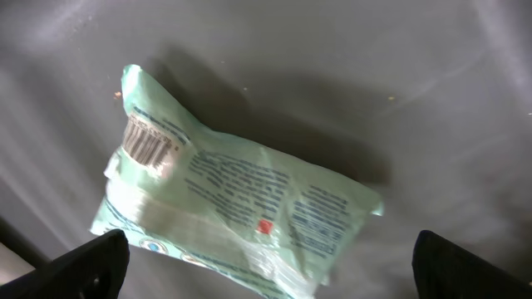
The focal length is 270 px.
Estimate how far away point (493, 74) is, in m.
0.123
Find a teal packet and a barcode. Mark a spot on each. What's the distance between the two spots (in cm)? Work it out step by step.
Teal packet: at (217, 202), depth ≈ 11.3 cm
Barcode: at (146, 144), depth ≈ 11.0 cm
Gap in the image plane ≈ 3.7 cm
Depth gap = 11.3 − 11.0 = 0.3 cm
Straight-line distance = √(gap in the image plane² + depth gap²) = √(3.7² + 0.3²) = 3.7 cm
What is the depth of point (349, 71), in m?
0.127
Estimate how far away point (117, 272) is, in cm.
8.4
